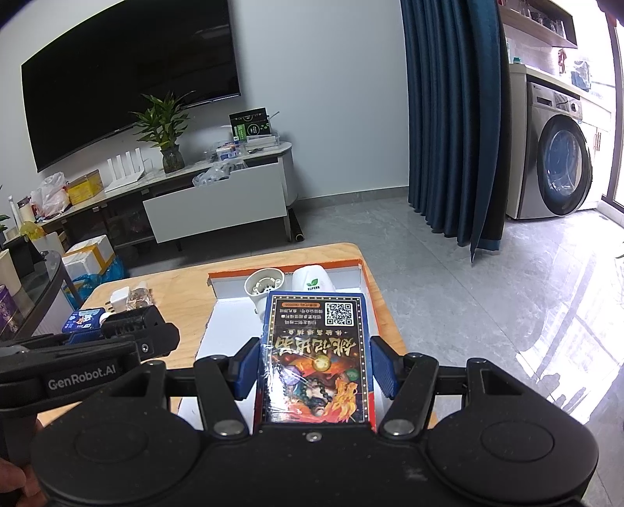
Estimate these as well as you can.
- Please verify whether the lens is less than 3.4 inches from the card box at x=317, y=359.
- No
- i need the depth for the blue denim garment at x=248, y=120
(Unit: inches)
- No blue denim garment in view
